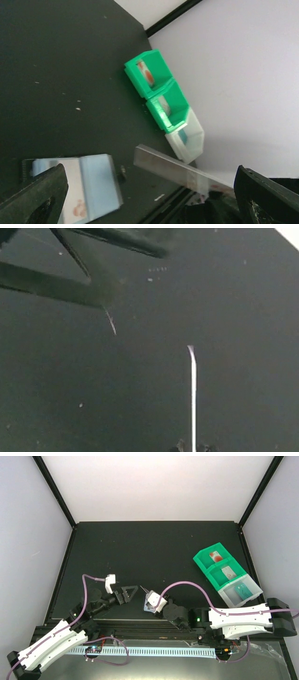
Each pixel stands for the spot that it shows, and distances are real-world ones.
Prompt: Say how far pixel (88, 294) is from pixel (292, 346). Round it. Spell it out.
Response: fifteen inches

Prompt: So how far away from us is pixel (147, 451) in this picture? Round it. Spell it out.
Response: thirteen inches

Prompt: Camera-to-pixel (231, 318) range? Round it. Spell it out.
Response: twenty inches

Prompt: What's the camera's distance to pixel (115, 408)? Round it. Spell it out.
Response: fourteen inches

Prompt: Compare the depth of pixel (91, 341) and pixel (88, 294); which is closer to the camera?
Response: pixel (88, 294)

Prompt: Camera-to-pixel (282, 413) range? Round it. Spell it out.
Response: sixteen inches

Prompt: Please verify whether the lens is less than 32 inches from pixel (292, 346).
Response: yes

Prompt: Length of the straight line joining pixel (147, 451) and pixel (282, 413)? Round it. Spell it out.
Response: seven inches

